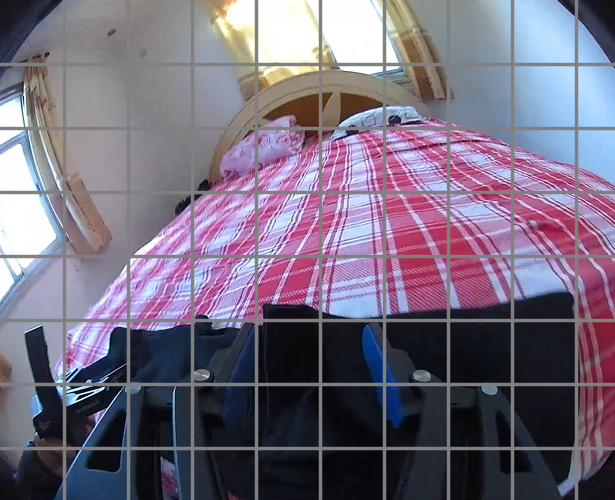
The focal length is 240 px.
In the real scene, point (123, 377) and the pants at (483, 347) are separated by 33 centimetres, point to point.
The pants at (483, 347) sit 12 centimetres from the camera.
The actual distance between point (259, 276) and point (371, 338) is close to 23 centimetres.
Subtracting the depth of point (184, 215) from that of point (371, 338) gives -99 centimetres.
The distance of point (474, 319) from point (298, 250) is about 25 centimetres.
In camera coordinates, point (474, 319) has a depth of 13 centimetres.
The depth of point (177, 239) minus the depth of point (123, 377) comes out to 56 centimetres.
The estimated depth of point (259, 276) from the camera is 32 centimetres.
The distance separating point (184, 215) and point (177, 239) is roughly 40 centimetres.
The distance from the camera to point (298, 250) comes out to 34 centimetres.
